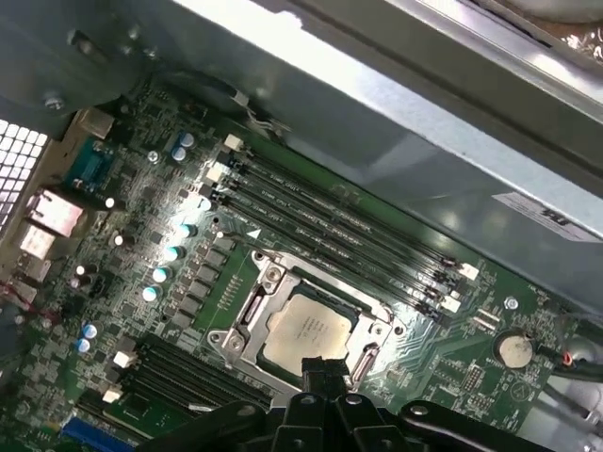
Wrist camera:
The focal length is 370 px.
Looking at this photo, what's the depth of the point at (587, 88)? Roughly 24.8 cm.
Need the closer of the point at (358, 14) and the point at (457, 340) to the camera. The point at (358, 14).
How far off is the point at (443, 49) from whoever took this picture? Roughly 7.1 cm.
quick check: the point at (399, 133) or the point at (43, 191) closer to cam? The point at (399, 133).
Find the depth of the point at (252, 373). Roughly 22.5 cm.
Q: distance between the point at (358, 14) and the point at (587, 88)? Roughly 25.9 cm.
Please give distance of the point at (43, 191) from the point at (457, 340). Roughly 24.9 cm.
